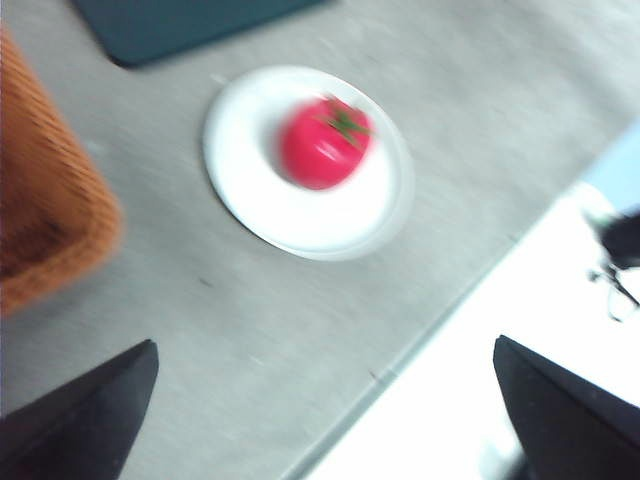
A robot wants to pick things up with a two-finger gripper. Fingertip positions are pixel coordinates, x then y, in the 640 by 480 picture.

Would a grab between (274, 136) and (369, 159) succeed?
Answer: Yes

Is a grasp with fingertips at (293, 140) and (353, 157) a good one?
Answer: No

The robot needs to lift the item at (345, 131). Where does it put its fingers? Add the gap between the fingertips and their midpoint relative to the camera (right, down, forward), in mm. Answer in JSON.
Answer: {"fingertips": [[280, 114], [363, 178]], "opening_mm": 90, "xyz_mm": [-4, -81, 393]}

